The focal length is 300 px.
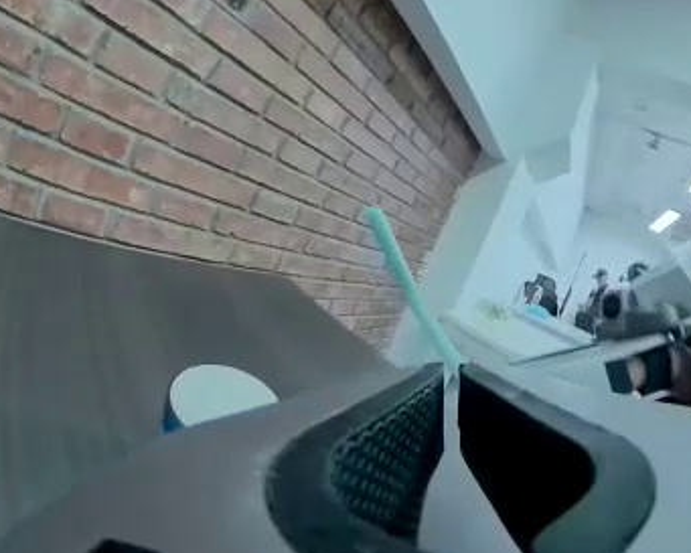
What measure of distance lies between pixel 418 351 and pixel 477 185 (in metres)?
0.748

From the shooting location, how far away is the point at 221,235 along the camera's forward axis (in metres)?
0.640

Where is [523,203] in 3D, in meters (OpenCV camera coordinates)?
(0.858, -0.346, 1.291)

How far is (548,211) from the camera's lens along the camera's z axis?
197.2cm

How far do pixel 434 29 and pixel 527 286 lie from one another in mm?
3113

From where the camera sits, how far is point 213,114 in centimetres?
51.0

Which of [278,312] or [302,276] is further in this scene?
[302,276]

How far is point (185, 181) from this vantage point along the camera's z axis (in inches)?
21.32

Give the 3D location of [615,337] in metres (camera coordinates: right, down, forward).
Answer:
(0.170, 0.050, 0.151)

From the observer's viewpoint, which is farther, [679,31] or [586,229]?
[586,229]

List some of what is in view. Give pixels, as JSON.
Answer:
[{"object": "straw", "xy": [406, 282]}]

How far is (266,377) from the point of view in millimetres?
406

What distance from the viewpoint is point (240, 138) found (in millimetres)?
563

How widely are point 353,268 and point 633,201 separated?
4564mm

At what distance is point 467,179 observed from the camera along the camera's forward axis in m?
1.202

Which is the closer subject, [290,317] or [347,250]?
[290,317]

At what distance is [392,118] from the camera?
0.773 m

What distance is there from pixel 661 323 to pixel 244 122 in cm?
65.3
